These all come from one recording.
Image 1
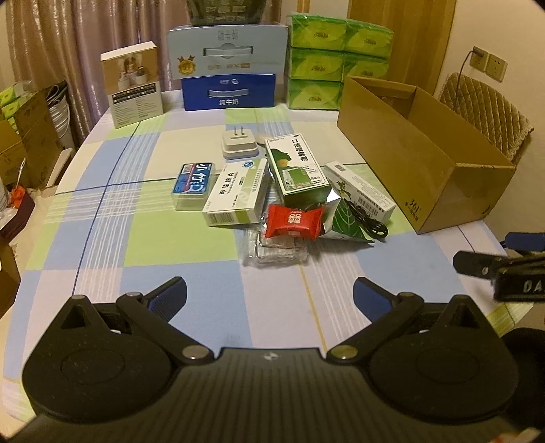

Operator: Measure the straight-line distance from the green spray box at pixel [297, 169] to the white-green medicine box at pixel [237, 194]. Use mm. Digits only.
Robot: 85
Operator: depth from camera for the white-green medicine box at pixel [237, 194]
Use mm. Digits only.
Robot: 329
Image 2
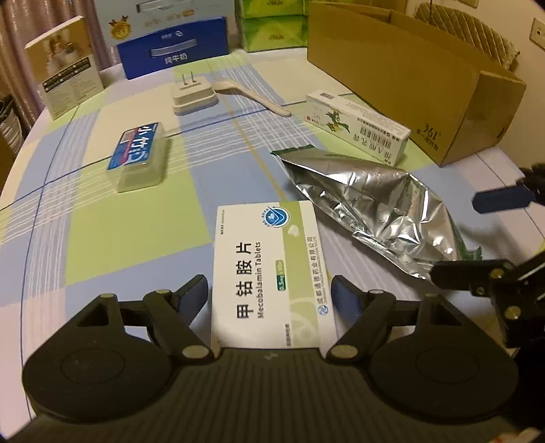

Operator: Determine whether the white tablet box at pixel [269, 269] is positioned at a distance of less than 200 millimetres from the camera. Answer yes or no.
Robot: yes
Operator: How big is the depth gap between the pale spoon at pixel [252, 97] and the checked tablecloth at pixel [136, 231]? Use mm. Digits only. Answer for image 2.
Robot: 123
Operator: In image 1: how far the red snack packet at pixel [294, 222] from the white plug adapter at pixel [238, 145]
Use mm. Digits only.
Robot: 214
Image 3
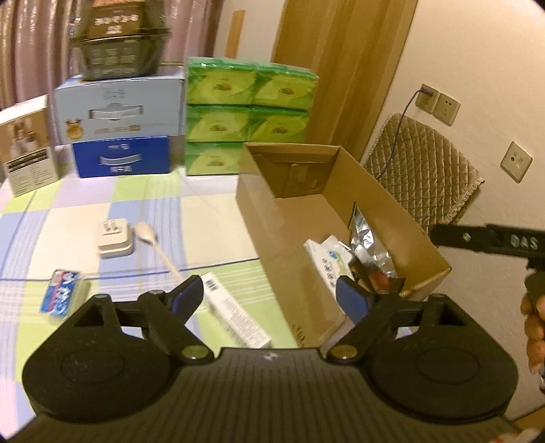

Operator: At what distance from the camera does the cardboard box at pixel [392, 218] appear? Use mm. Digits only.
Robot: 397
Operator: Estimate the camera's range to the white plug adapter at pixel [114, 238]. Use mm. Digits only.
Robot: 338
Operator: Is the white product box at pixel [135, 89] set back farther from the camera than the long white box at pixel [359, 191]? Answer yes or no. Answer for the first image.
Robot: yes
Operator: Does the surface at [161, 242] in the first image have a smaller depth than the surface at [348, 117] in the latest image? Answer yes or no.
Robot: yes
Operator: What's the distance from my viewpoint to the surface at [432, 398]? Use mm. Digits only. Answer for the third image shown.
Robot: 36
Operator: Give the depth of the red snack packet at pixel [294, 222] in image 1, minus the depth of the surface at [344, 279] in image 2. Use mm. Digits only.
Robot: 144
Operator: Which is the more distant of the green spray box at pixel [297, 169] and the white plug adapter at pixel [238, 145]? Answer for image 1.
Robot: white plug adapter
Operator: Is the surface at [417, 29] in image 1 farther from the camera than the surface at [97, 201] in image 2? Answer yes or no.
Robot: yes
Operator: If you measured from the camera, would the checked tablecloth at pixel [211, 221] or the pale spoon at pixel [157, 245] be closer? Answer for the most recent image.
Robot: pale spoon
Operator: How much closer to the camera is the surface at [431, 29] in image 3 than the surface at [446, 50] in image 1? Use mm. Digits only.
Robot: 130
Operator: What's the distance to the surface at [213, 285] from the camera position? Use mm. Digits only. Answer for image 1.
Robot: 269
